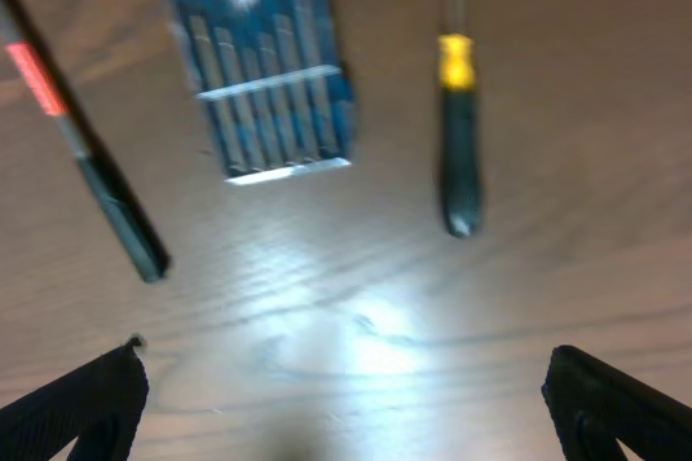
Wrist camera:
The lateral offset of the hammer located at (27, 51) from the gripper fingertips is 153 millimetres to the left.
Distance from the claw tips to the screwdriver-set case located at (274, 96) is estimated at 151 millimetres.
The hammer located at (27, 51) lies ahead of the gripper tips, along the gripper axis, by 145 millimetres.
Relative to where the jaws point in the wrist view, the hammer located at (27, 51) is 65 millimetres up.
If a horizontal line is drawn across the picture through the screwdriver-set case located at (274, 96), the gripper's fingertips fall below it.
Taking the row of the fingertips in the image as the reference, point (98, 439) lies below it.
